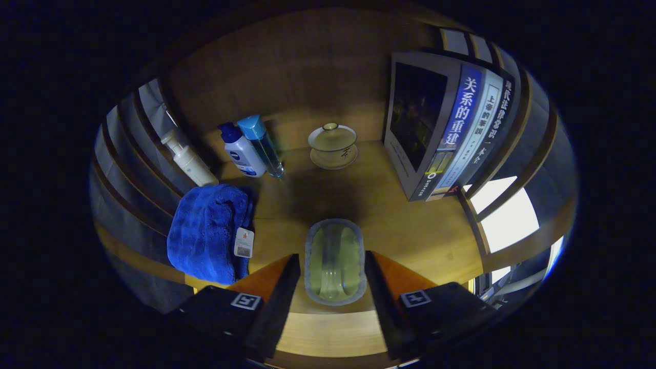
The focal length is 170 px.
Input: Depth reading at the wooden countertop at (410, 230)? Give it in inches.
Output: 9.4 in.
Input: Check: the folded blue plush towel at (207, 230) nearer than 3 in to camera? Write 1 for yes and 0 for no.
Output: 0
Input: Which is the far one, the spot at pixel (284, 107) or the spot at pixel (383, 263)?
Output: My answer is the spot at pixel (284, 107).
Input: How far back from the lens is the spot at pixel (450, 157)? Give it in inches.
Output: I'd estimate 6.8 in.
Input: How far is the spot at pixel (343, 83) from me, looking through this camera? Give it in inches.
Output: Depth: 9.8 in.
Input: Tell me the distance between the camera and the spot at pixel (422, 238). Give it in inches.
Output: Somewhere near 9.0 in.
